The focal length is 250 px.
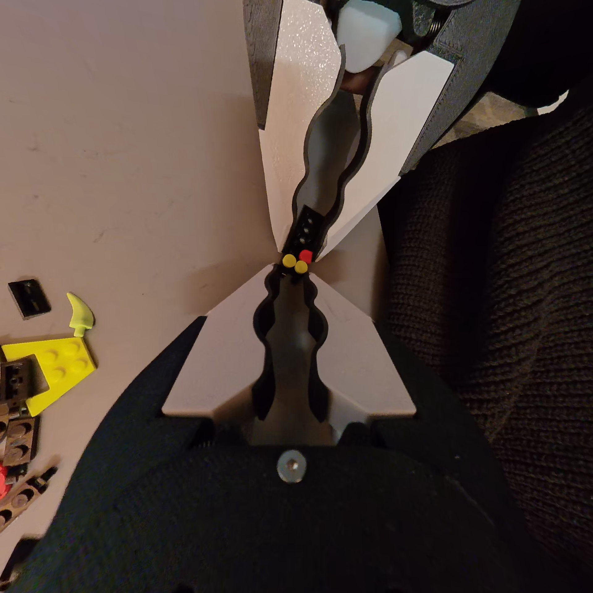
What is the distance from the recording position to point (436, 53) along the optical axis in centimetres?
9.1

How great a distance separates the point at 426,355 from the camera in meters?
0.139

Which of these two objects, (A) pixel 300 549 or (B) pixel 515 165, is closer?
(A) pixel 300 549

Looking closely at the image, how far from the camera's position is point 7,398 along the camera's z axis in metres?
0.097

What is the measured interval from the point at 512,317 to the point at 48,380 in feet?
0.675

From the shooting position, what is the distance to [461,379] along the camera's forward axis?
124mm

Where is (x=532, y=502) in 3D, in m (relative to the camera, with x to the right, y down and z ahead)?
(0.115, 0.101, 0.122)

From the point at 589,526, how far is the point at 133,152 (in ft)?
0.919

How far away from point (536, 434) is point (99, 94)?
0.286 metres

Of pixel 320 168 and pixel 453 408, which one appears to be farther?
pixel 320 168

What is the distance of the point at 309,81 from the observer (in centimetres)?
9.6

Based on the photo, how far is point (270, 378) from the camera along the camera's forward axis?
0.248 ft

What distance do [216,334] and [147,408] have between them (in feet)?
0.100

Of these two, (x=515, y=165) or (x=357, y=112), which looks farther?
(x=357, y=112)

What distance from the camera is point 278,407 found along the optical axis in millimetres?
138

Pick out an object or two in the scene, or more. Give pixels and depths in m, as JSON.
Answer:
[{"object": "small black studded assembly", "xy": [303, 232], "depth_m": 0.159}, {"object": "tabletop", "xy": [128, 160], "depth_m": 0.134}]

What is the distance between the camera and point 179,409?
0.211 feet

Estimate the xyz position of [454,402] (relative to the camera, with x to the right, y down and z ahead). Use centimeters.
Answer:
(4.2, 2.8, 6.6)
